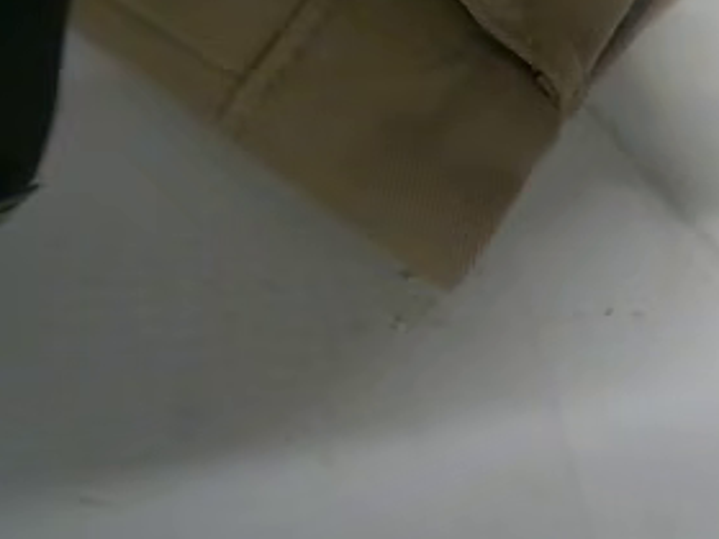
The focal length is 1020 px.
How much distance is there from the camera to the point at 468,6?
159 mm

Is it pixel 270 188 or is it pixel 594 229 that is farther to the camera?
pixel 594 229

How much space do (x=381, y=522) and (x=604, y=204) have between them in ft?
0.242

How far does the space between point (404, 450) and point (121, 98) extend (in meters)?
0.059

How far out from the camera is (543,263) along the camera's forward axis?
0.535ft

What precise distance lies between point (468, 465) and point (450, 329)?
0.020m

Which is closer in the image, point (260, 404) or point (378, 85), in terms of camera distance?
point (260, 404)

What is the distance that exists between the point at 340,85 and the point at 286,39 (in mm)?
11

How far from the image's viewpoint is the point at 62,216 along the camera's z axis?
125 millimetres

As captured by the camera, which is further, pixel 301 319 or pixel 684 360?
pixel 684 360

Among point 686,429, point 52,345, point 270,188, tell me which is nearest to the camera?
point 52,345

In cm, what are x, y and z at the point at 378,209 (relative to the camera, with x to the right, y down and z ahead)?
(0.3, -0.9, 15.0)

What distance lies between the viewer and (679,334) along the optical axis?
6.86 inches

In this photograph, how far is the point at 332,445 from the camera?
0.436ft

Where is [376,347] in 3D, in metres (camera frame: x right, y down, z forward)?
(0.003, 0.011, 0.141)

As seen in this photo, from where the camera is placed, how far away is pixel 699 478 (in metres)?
0.165

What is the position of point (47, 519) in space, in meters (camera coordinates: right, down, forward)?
(-0.032, 0.026, 0.114)

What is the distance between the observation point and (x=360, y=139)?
152 mm

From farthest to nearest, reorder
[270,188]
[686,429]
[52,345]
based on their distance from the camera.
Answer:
[686,429]
[270,188]
[52,345]

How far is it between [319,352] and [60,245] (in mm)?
35

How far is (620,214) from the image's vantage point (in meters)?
0.177

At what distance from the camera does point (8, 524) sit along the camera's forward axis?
0.366 ft

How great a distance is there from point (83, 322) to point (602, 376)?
8.1 cm
